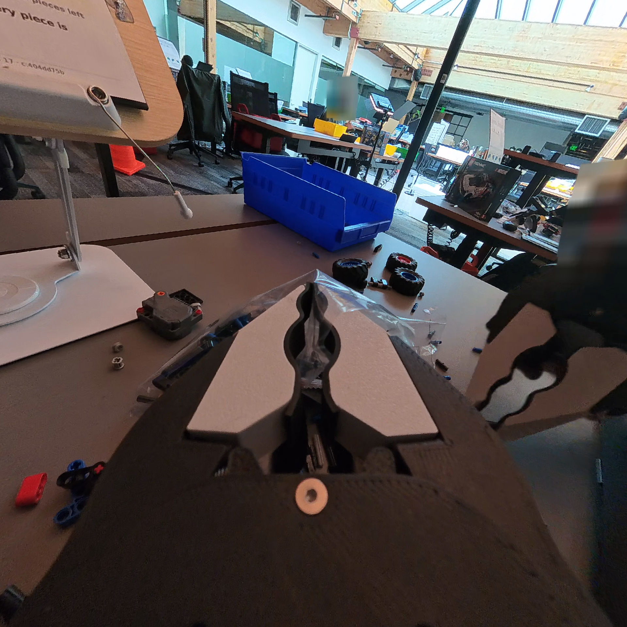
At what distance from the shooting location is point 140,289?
29.6 cm

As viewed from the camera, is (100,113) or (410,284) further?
(410,284)

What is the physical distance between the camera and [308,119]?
3589 millimetres

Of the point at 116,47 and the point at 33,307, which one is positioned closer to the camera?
the point at 116,47

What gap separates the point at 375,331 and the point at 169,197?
0.589 m

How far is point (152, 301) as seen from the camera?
0.844ft

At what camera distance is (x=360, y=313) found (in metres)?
0.107

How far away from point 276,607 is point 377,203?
66.3 cm

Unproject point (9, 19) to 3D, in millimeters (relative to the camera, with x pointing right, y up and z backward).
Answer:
(-186, 180, -161)

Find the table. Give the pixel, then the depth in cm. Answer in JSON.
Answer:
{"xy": [237, 258], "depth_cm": 40.8}

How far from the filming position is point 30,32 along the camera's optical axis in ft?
0.547

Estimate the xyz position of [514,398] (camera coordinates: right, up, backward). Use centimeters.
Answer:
(23.4, -9.9, -30.6)

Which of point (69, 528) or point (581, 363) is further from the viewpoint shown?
point (581, 363)

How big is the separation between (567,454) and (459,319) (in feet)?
0.679

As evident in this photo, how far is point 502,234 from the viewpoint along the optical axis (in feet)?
4.347

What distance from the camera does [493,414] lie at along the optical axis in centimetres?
27.8

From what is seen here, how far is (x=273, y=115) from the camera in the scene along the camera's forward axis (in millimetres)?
2846

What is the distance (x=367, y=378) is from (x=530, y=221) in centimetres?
203.4

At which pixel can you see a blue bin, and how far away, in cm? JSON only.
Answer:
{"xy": [315, 200], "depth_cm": 47.9}
